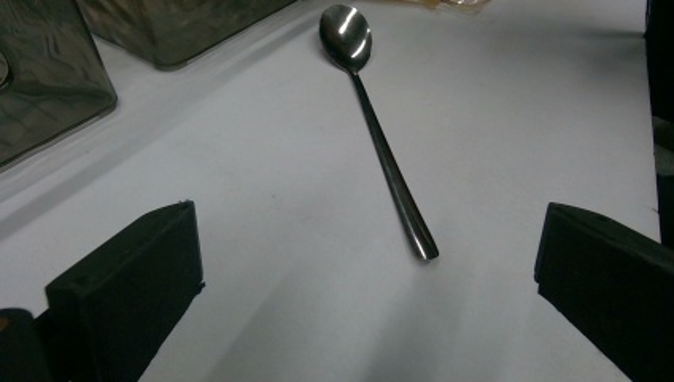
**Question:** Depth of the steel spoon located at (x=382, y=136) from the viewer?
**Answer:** 18.4 centimeters

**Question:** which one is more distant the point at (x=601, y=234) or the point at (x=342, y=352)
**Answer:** the point at (x=342, y=352)

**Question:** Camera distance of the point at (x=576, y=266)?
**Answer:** 7.2 centimeters

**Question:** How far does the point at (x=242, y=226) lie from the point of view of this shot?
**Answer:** 14.2 centimeters

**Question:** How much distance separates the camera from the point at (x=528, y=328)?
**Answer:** 13.1 centimeters

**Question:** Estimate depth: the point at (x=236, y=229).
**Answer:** 14.1 centimeters

